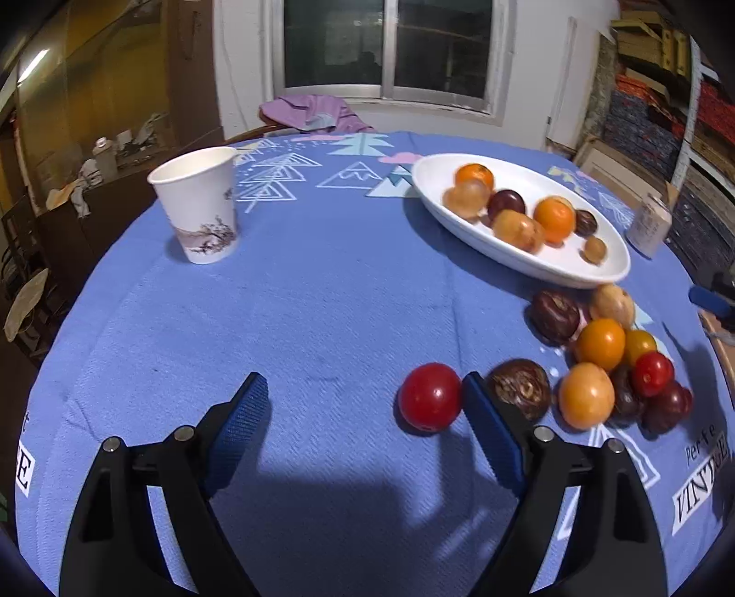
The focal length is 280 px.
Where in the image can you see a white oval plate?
[570,269]

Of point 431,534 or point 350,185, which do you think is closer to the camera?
point 431,534

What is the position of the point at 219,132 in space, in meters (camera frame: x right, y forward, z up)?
(-0.674, 1.021, 0.798)

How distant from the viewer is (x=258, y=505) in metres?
0.098

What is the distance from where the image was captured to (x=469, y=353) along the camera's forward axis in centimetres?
16.0

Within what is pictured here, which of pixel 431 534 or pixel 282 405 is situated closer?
pixel 431 534

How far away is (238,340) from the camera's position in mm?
160

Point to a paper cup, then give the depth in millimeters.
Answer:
[200,207], 175 millimeters

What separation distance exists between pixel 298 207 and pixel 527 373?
252 mm

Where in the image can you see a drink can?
[650, 228]

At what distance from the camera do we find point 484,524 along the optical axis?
0.092 meters

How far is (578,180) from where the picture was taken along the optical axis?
0.425 metres

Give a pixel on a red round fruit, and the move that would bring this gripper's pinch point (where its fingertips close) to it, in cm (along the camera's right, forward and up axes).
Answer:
[430,397], offset (2.8, -1.8, -0.5)

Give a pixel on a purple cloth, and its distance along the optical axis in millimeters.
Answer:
[313, 113], 863 millimeters

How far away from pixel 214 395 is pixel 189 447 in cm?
7.9

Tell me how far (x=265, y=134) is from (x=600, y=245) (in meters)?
1.117

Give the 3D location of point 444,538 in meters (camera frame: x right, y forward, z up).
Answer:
(0.036, 0.090, -0.105)

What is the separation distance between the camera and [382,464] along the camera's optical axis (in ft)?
0.382

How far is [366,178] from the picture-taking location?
327mm

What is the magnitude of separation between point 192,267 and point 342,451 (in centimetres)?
18.9

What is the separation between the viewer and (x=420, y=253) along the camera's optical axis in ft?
0.733

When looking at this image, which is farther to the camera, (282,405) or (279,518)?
(282,405)
